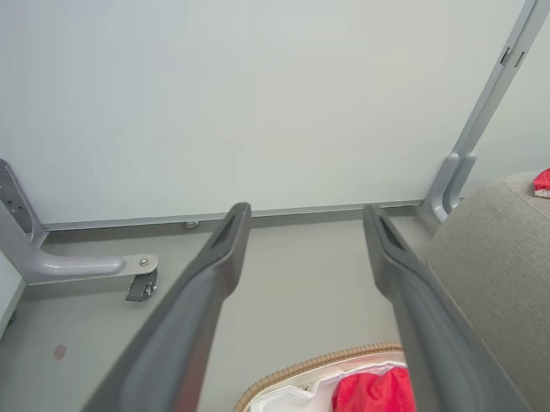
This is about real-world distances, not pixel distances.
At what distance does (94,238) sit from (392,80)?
29.42 inches

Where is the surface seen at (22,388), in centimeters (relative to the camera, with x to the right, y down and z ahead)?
(-39.1, 28.3, 44.3)

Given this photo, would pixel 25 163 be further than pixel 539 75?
No

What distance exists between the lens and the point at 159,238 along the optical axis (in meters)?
0.698

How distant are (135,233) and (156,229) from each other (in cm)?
4.6

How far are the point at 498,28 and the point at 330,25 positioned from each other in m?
0.370

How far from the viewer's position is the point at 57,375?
462mm

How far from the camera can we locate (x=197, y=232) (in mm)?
726

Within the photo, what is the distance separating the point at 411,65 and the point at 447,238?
34.9 cm

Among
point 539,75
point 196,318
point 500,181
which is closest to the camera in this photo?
point 196,318

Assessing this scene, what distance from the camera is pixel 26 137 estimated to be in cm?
47.7

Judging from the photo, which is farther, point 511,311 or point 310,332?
point 310,332

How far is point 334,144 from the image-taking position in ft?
2.000

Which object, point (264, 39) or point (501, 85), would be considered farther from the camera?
point (501, 85)

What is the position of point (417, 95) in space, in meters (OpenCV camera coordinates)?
(0.309, -0.240, 0.569)

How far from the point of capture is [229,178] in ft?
2.005

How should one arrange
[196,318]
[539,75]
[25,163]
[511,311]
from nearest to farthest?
[196,318] < [511,311] < [25,163] < [539,75]

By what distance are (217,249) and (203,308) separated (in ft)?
0.061

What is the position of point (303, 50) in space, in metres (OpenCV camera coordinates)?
(0.051, -0.273, 0.471)

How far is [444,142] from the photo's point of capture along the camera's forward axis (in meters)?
0.666

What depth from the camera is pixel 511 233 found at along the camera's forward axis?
383 mm

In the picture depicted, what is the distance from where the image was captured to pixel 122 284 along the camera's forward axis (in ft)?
1.944
